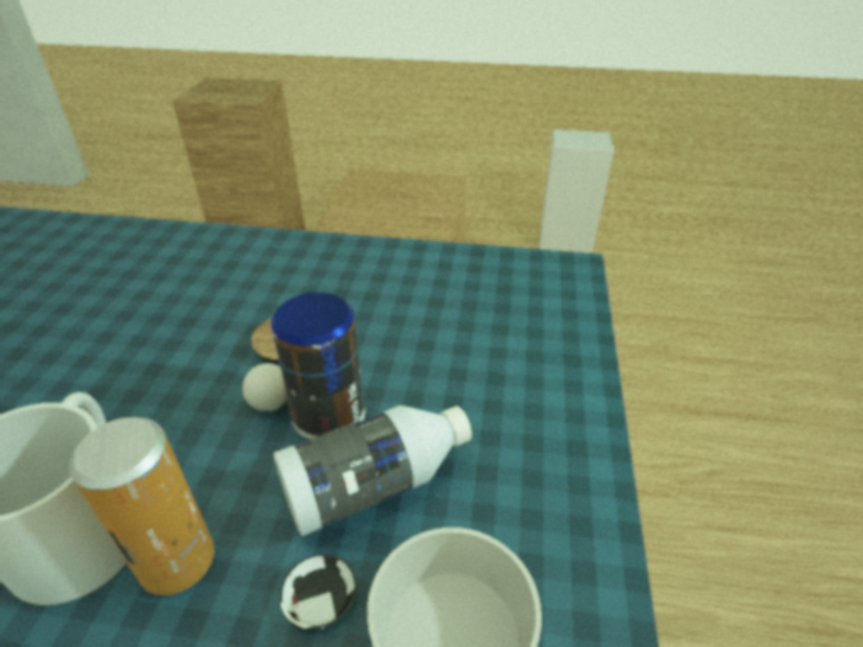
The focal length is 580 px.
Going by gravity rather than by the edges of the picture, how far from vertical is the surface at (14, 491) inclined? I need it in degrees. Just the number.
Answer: 0
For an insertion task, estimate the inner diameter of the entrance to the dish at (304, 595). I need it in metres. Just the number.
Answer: 0.05
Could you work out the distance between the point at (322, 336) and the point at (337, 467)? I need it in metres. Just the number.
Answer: 0.10
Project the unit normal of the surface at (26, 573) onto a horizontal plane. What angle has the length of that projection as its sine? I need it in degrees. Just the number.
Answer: 90
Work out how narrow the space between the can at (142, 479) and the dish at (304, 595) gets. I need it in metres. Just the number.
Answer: 0.06
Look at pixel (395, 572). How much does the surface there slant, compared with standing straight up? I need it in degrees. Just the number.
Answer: 7
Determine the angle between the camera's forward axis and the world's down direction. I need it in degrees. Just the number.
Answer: 50
